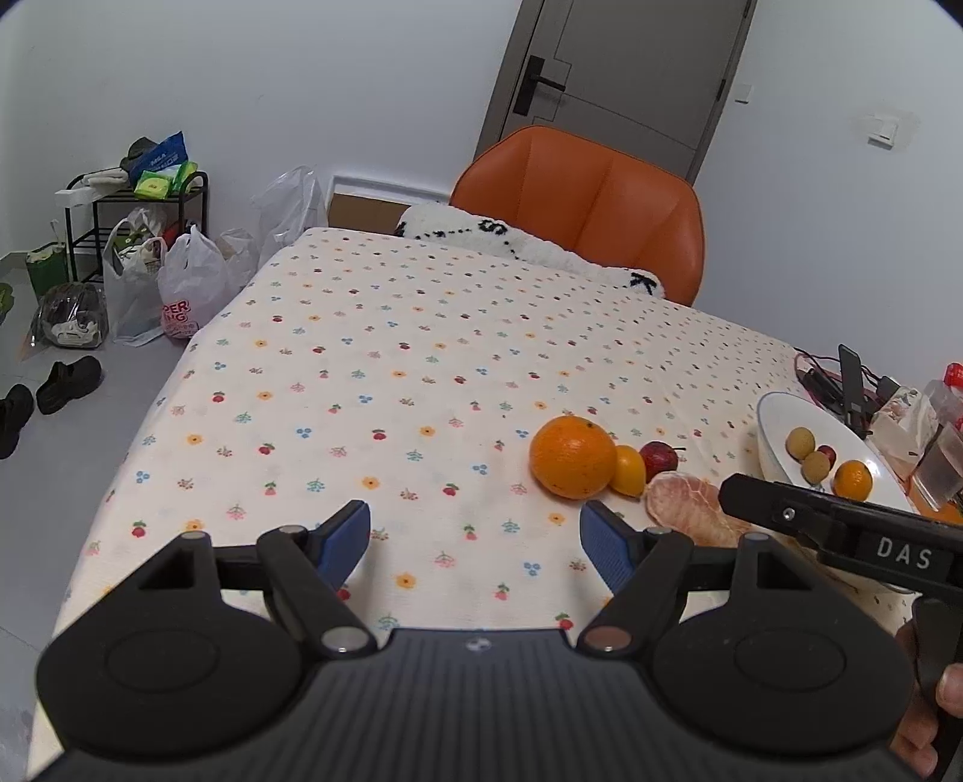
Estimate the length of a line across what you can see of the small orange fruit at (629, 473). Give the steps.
True size ≈ 2.5 cm
Endpoints: (625, 495), (634, 448)
Size in the image = √((634 − 625)² + (495 − 448)²) = 48 px
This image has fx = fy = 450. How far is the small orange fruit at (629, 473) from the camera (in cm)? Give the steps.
Depth = focal length × true size ÷ size in the image = 450 × 2.5 ÷ 48 = 23.4 cm
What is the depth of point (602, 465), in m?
0.208
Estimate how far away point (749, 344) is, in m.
0.516
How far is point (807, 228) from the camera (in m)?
1.002
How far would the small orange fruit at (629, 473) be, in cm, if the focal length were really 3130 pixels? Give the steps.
Depth = focal length × true size ÷ size in the image = 3130 × 2.5 ÷ 48 = 163.0 cm
